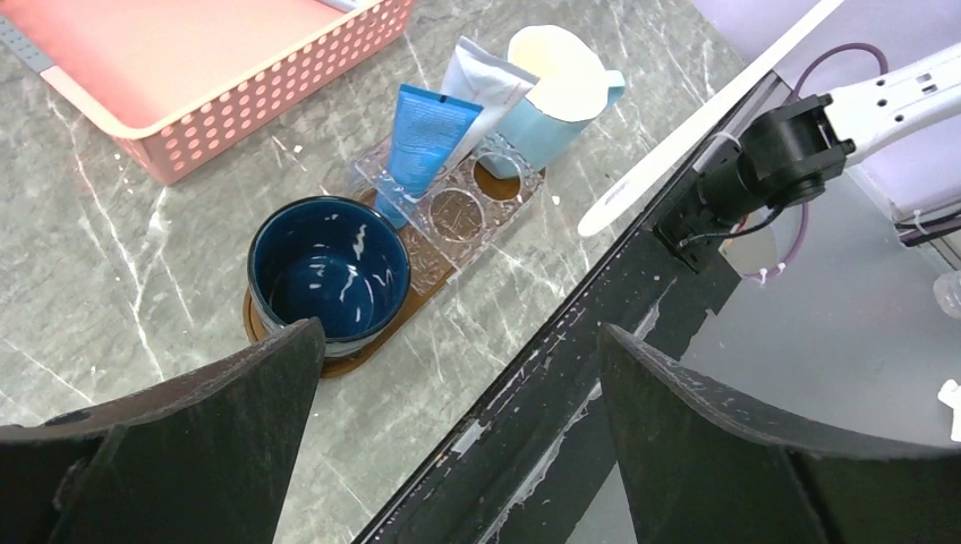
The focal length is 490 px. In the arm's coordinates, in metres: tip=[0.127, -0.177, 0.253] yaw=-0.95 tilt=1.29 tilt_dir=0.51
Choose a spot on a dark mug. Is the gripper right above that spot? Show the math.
Dark mug: pixel (328, 270)
Spot straight below the gripper: (353, 412)
Gap right in the image ≈ -0.033 m
Gap up in the image ≈ 0.091 m
Image right, in the arm's axes = (cos(yaw), sin(yaw)) = (cos(-0.95), sin(-0.95)) = (0.582, -0.813)
Image up, in the arm's axes = (-sin(yaw), cos(yaw)) = (0.813, 0.582)
Move = gap right × image right + gap up × image up = -0.033 × (0.582, -0.813) + 0.091 × (0.813, 0.582) = (0.055, 0.080) m
Goal = tip + move = (0.127, -0.177) + (0.055, 0.080) = (0.182, -0.097) m
Distance to move = √(0.055² + 0.080²) = 0.097 m
Lined up (within 0.02 m)? 0.097 ≥ 0.02, so no
